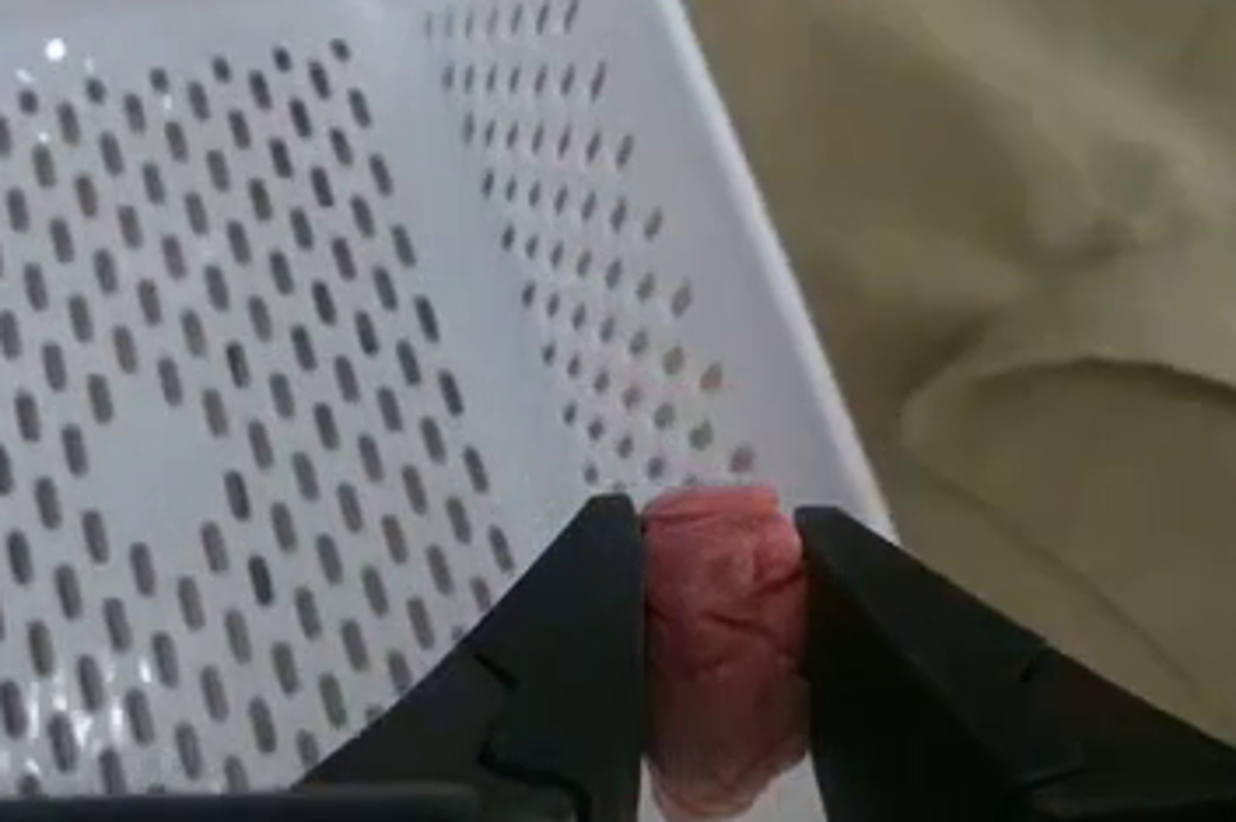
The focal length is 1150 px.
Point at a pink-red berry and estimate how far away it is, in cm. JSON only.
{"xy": [719, 620], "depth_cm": 9.5}
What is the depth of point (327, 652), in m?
0.181
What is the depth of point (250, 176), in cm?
20.3
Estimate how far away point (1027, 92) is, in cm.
22.3
